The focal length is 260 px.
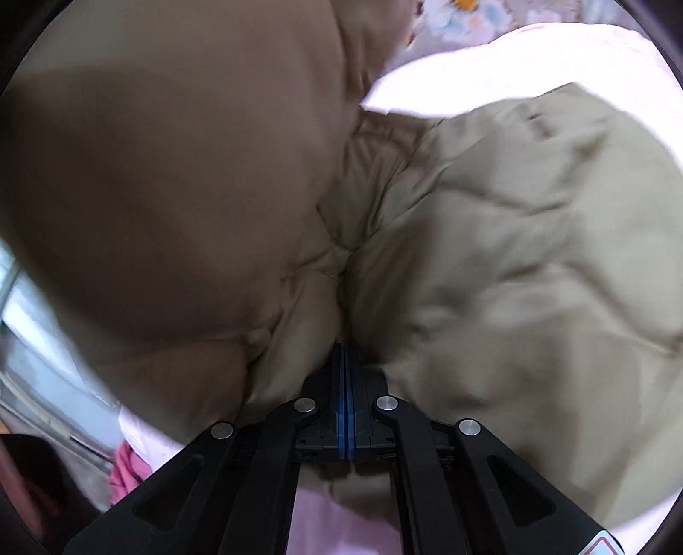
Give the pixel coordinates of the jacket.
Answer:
(512, 256)

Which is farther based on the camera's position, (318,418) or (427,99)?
(427,99)

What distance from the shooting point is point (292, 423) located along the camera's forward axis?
6.6 centimetres

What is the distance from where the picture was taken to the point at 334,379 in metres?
0.091

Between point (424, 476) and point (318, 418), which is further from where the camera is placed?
point (318, 418)

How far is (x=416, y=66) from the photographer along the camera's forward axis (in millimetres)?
439

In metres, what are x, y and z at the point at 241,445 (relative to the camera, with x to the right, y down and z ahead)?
(-0.029, 0.045, 0.062)

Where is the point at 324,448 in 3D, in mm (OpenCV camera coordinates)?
(-5, 44, 62)

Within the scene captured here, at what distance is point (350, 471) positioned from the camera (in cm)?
7.5

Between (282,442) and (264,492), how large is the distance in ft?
0.054

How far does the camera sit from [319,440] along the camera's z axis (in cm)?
6.5

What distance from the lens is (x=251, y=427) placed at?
0.223 feet

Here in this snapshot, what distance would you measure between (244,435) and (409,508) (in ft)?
0.164

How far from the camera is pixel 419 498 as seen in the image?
4.1cm

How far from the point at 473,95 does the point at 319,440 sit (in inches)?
17.71

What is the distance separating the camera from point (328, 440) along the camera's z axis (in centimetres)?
6.4

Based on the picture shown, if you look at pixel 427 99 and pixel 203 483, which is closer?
pixel 203 483
